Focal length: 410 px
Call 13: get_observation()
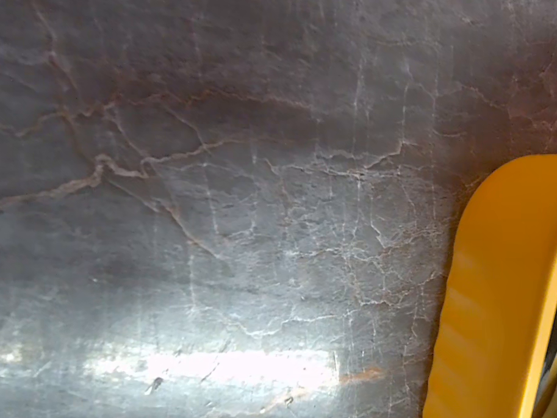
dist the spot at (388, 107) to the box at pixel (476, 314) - 0.08m.
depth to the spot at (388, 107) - 0.16m.
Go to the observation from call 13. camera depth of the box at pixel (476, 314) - 0.15m.
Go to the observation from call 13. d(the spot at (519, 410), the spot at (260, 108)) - 0.13m.
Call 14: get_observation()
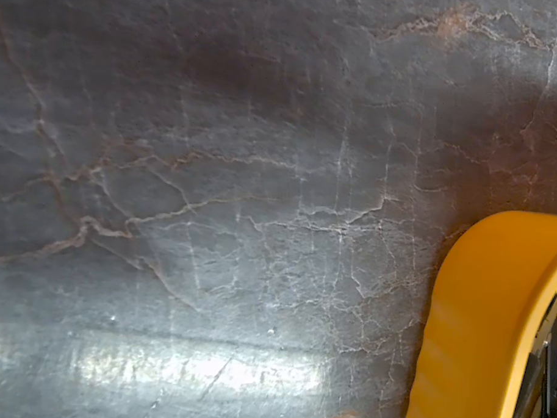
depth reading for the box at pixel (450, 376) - 0.15m.
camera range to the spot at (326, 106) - 0.16m.
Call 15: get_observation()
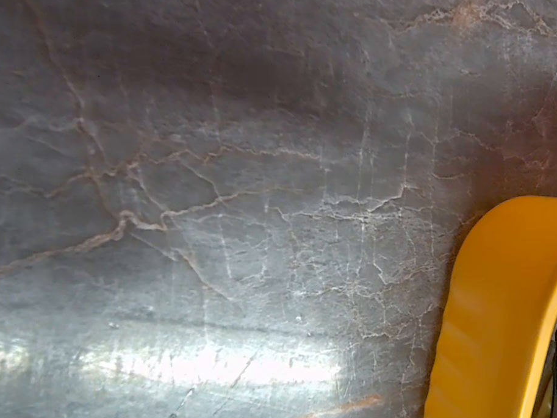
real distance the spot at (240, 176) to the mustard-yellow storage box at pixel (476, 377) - 0.12m.
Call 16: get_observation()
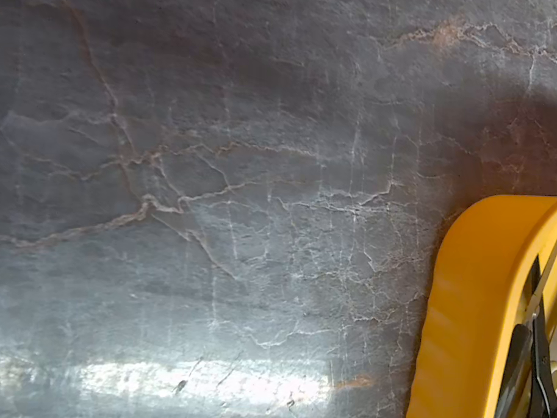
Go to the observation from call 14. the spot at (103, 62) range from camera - 0.14m.
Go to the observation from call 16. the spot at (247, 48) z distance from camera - 0.17m.
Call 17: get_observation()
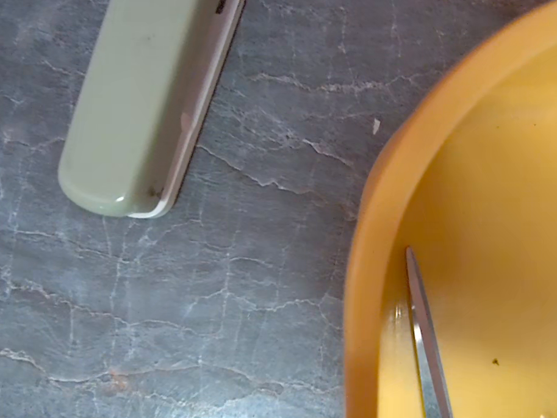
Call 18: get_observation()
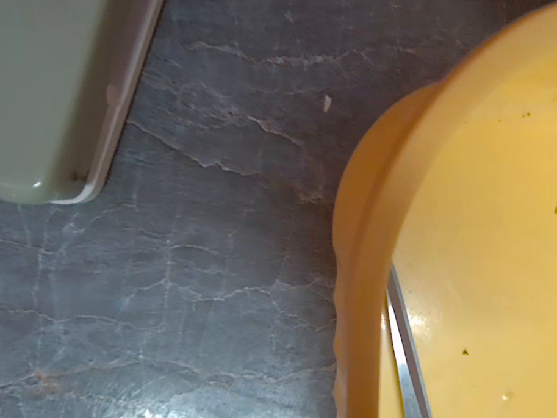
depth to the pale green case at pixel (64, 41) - 0.14m.
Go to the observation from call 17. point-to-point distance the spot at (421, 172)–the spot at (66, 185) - 0.13m.
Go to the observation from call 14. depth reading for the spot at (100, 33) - 0.13m.
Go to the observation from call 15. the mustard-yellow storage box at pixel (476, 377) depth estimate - 0.15m.
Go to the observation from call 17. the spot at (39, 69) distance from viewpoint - 0.20m.
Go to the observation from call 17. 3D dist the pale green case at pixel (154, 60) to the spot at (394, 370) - 0.13m.
